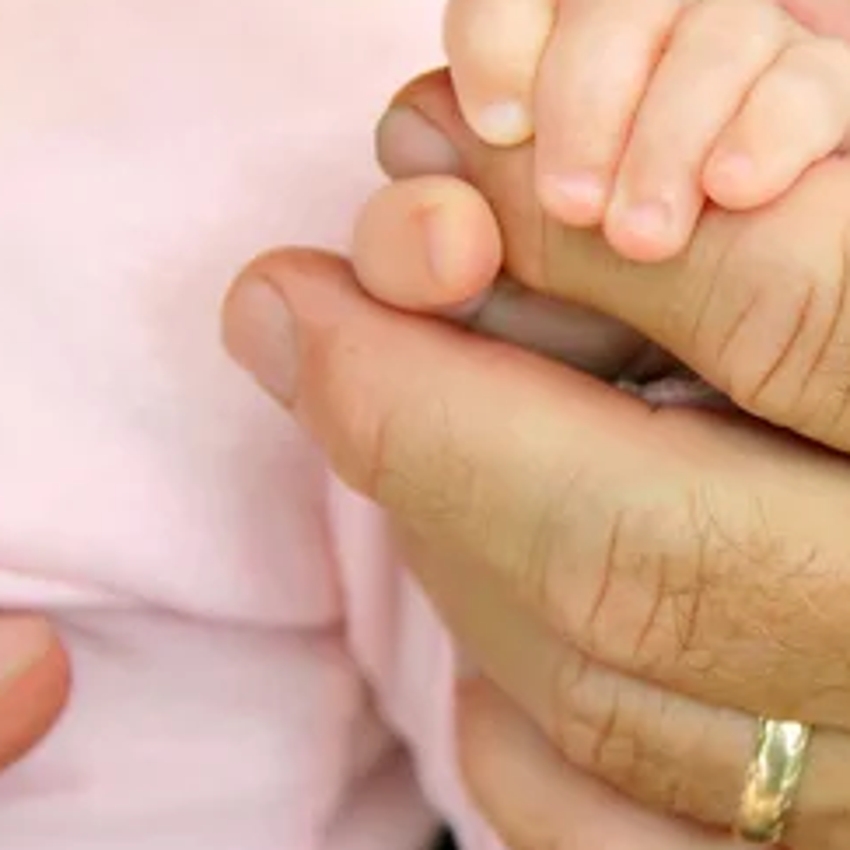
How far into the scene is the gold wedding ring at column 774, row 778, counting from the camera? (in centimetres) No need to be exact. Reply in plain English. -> About 39 cm.
